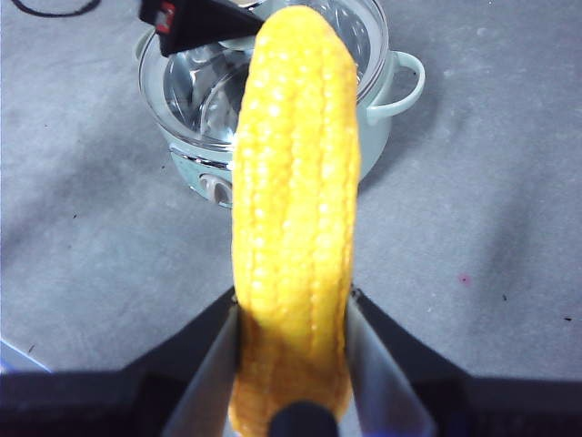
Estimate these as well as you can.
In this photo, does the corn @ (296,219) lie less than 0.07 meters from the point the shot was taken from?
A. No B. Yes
A
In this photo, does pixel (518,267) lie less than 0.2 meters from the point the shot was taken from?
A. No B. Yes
A
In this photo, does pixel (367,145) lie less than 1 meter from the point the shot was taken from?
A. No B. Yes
B
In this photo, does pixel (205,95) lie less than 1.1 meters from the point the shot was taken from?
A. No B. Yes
B
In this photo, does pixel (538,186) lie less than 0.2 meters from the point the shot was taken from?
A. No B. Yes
A
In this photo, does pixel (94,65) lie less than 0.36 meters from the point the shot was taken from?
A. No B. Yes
A
